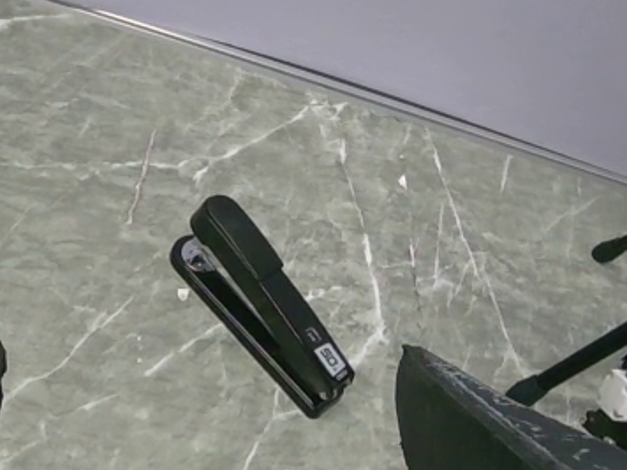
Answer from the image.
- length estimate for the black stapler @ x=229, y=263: 5.7 inches
